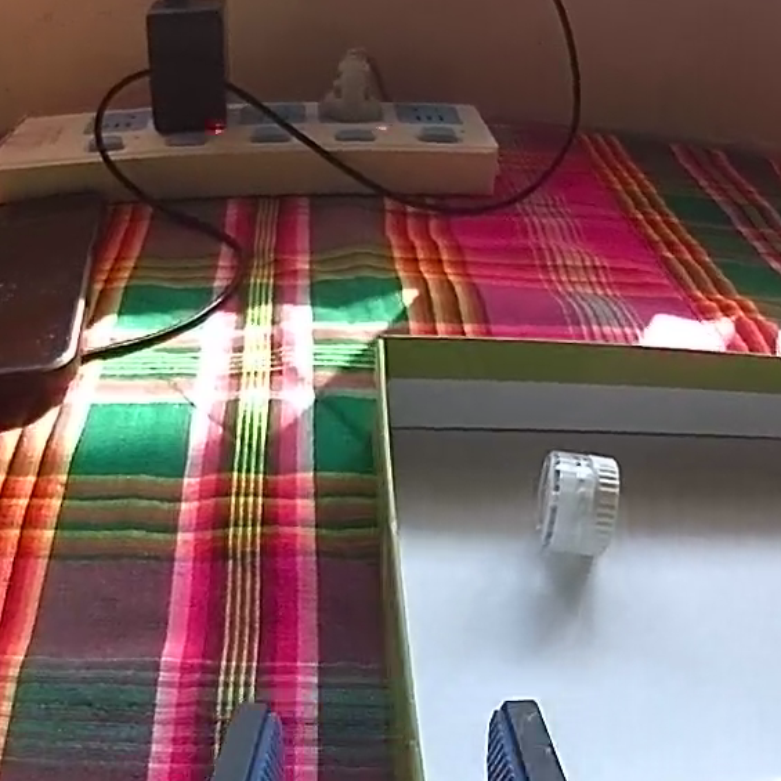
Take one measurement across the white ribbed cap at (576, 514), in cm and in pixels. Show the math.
Real size: about 2.9 cm
Endpoints: (573, 561), (582, 453)
Size in the image = sqrt((582 - 573)^2 + (561 - 453)^2) = 108 px
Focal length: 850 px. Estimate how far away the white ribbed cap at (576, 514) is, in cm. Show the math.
Distance = focal length * real size / size in the image = 850 * 2.9 / 108 = 22.8 cm
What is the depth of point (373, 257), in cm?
34.7
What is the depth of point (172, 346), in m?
0.298
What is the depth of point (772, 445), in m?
0.273
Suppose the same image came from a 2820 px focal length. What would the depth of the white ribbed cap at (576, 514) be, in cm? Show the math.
Distance = focal length * real size / size in the image = 2820 * 2.9 / 108 = 75.7 cm
